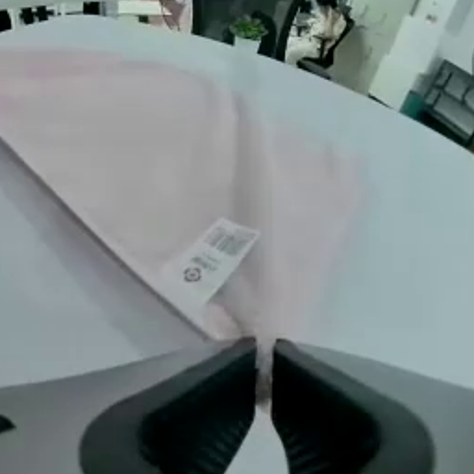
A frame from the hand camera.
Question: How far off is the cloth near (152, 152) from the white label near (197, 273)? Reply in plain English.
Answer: Best guess: 13.1 cm.

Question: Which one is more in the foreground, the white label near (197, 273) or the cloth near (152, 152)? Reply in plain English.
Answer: The white label is closest.

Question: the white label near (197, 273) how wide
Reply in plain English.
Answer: About 3.2 cm, judging by the image.

